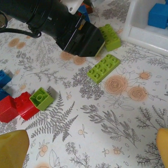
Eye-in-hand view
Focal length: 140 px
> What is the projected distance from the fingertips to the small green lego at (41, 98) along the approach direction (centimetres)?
About 15.0 centimetres.
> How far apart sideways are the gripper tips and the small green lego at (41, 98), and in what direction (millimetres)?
92 millimetres to the left.
